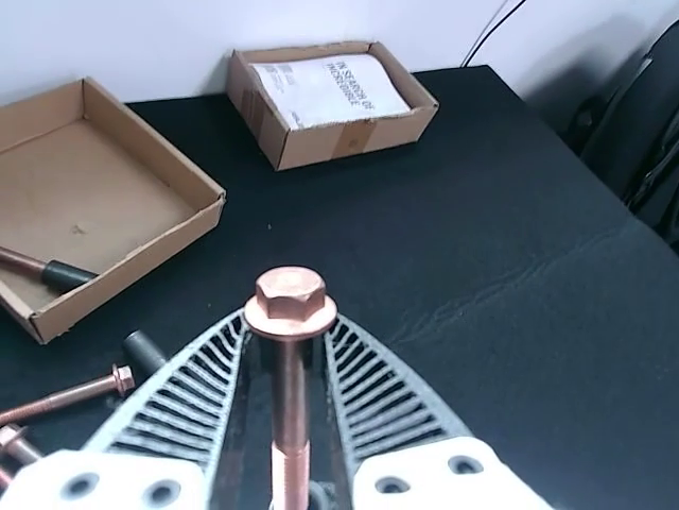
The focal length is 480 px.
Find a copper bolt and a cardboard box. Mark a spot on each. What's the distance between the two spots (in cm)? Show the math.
Copper bolt: pixel (289, 372), depth ~ 11.6 cm
Cardboard box: pixel (94, 202), depth ~ 36.0 cm
Gap in the image plane ~ 18.3 cm
Depth gap = 36.0 - 11.6 = 24.4 cm
Distance = sqrt(gap in the image plane**2 + depth gap**2) = sqrt(18.3**2 + 24.4**2) = 30.5 cm
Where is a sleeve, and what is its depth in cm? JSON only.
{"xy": [143, 350], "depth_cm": 29.9}
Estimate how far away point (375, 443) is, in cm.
8.5
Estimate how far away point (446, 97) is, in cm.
61.9
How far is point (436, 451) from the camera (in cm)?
8.2
